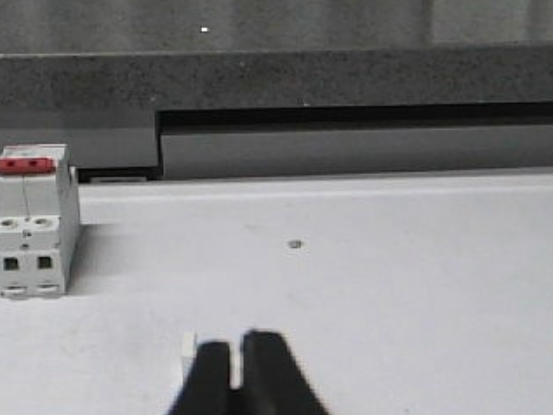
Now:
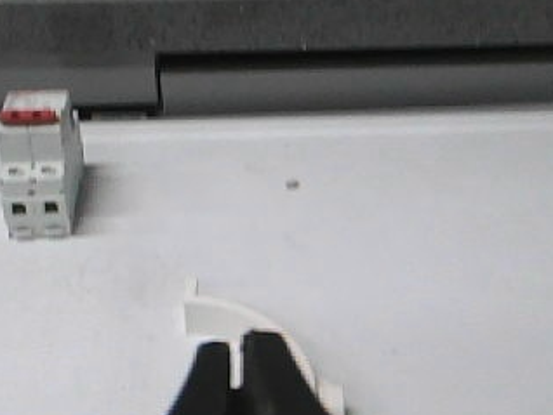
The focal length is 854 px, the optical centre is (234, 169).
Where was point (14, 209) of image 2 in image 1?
[7, 264]
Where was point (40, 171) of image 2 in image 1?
[35, 223]
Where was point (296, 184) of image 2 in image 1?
[299, 244]
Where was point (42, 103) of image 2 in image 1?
[39, 153]
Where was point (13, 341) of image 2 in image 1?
[1, 399]
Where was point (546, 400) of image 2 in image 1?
out of view
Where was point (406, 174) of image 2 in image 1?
[412, 232]
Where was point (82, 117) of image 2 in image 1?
[81, 178]
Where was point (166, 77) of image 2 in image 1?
[166, 137]
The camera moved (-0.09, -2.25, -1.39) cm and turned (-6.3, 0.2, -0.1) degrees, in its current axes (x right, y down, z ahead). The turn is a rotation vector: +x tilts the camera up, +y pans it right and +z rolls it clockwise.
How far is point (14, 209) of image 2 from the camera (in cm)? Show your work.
Match in image 1: (7, 264)
Lens distortion: small
Corrected for the turn = (7, 264) rotated by (6.3, -0.2, 0.1) degrees = (5, 169)
Parallax in y = 169 − 209 = -40 px
Pixels from centre = 169 − 169 = 0 px
Depth = (focal length × move down − pixels from centre × move ahead) / parallax = (854 × (-2.25) − 0 × (-1.39)) / (-40) = (-1921.5 − 0) / (-40) = -1921.5 / (-40) = 48.0 cm
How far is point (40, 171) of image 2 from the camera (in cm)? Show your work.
Match in image 1: (35, 223)
Lens distortion: small
Corrected for the turn = (35, 223) rotated by (6.3, -0.2, 0.1) degrees = (32, 129)
Parallax in y = 129 − 171 = -42 px
Pixels from centre = 129 − 169 = -40 px
Depth = (focal length × move down − pixels from centre × move ahead) / parallax = (854 × (-2.25) − (-40) × (-1.39)) / (-42) = (-1921.5 − 55.6) / (-42) = -1977.1 / (-42) = 47.1 cm
